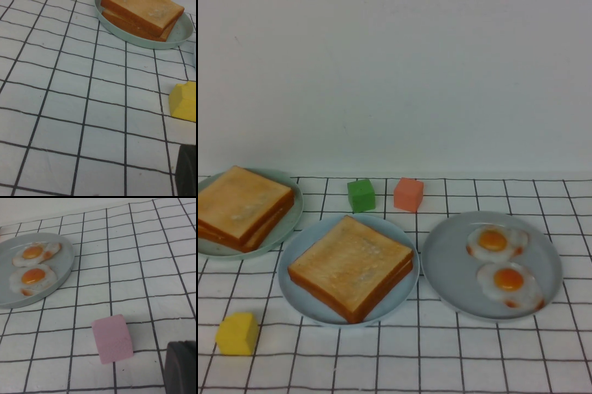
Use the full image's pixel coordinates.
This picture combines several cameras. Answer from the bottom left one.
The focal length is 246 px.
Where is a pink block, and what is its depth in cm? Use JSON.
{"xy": [112, 338], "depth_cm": 24.4}
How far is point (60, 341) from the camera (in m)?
0.30
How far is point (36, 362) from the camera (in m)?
0.29
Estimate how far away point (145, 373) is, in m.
0.25
